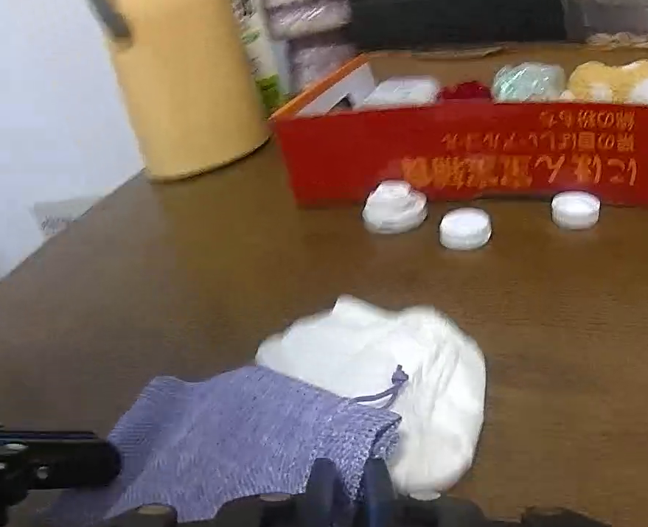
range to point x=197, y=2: 47.6 centimetres
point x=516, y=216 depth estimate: 32.8 centimetres
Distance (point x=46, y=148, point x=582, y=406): 124.0 centimetres
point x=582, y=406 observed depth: 19.0 centimetres
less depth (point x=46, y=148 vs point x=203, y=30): point x=203, y=30
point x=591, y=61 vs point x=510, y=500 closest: point x=510, y=500
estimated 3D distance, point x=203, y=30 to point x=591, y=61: 36.9 centimetres
